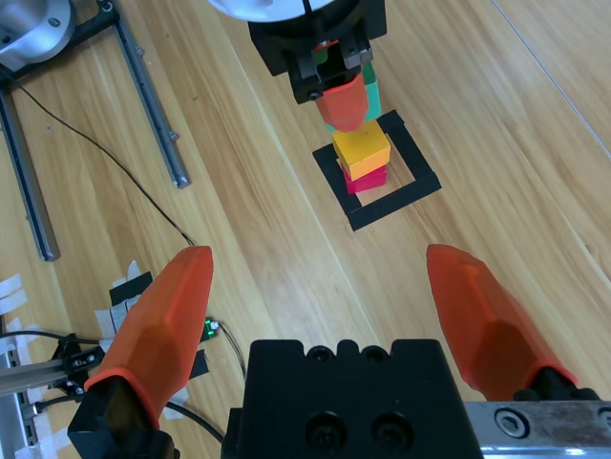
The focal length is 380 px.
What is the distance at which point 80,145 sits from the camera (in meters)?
0.479

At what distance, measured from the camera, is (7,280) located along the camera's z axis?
1.519 ft

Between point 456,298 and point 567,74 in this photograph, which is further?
point 567,74

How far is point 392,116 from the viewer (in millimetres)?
411

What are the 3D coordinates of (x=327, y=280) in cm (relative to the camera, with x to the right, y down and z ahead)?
(2.4, 4.5, 39.3)

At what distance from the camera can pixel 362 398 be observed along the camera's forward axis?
0.071 metres

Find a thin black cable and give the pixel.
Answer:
(109, 154)

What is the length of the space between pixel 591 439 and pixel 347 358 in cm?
4.8

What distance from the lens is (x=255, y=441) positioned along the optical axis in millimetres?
63

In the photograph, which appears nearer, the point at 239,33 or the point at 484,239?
the point at 484,239

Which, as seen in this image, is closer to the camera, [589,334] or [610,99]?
[589,334]

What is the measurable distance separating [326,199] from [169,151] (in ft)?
0.638

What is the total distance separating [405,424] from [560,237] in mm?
373

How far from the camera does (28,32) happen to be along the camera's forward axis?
1.509 feet

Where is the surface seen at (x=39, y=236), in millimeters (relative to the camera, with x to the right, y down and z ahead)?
(-322, -1, 449)

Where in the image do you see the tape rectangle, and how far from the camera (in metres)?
(420,182), 0.393 metres

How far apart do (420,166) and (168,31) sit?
37.1 cm

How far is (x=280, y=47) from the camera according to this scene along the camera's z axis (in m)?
0.187

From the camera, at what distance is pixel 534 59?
39.4 centimetres
